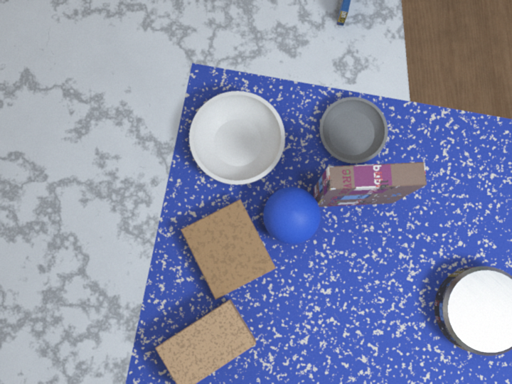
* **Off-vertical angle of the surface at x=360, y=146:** 90 degrees
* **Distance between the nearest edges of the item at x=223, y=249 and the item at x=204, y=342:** 0.6 centimeters
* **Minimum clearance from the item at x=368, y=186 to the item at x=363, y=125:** 2.2 centimeters
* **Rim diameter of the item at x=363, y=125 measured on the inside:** 6.5 centimeters
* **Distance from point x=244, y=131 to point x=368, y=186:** 17.6 centimeters
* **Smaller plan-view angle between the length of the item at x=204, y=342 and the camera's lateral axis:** 33 degrees
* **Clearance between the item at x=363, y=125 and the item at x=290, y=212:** 5.0 centimeters
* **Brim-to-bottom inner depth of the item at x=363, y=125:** 1.2 centimeters
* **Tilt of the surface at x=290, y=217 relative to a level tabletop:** 11 degrees
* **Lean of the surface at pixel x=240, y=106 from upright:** 48 degrees
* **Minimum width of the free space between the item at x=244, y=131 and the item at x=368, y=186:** 4.5 centimeters
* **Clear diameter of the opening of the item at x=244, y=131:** 8.9 centimeters
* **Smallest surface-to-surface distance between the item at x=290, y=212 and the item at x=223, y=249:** 1.0 centimeters
